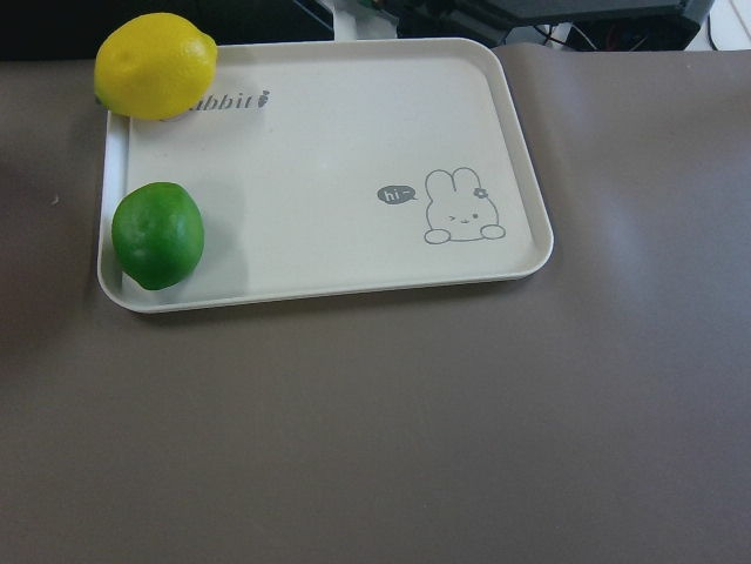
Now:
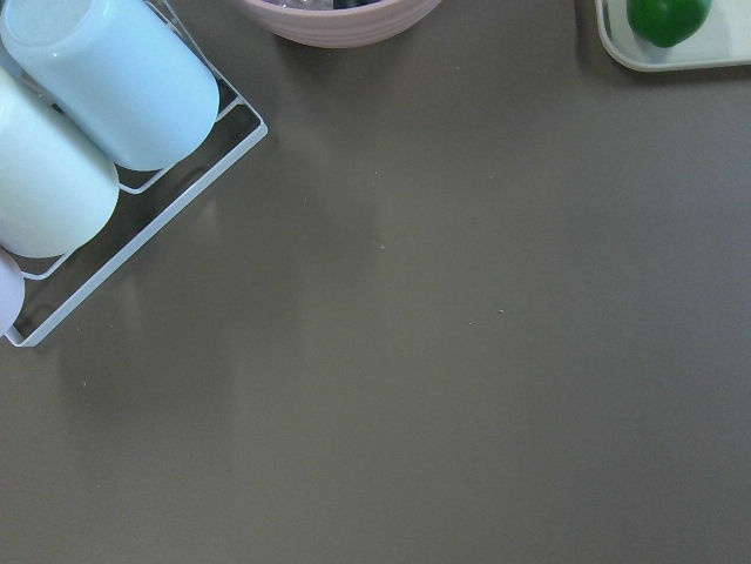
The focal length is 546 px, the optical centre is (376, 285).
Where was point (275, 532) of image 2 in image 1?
out of view
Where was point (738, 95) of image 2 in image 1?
[254, 335]
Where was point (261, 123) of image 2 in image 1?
out of view
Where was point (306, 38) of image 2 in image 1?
out of view
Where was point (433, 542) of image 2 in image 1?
out of view
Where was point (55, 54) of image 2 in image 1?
out of view
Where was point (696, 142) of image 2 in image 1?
[201, 389]
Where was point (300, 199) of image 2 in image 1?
out of view
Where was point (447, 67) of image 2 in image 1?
out of view
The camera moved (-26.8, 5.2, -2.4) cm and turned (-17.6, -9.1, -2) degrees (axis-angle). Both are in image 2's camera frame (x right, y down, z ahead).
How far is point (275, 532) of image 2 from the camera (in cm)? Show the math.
In image 1: out of view, so can't triangulate
Depth ≈ 35.4 cm
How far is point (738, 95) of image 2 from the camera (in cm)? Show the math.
In image 1: (254, 335)
Lens distortion: small
With the camera's turn undone = (254, 335) rotated by (17.6, 9.1, 2) degrees = (343, 163)
Parallax in x = 343 - 738 = -395 px
Pixels from centre = 343 - 376 = -33 px
Depth = (focal length * move right - pixels from centre * move ahead) / parallax = (546 * (-26.8) - (-33) * (-2.4)) / (-395) = (-14632.8 - 79.2) / (-395) = -14712 / (-395) = 37.2 cm
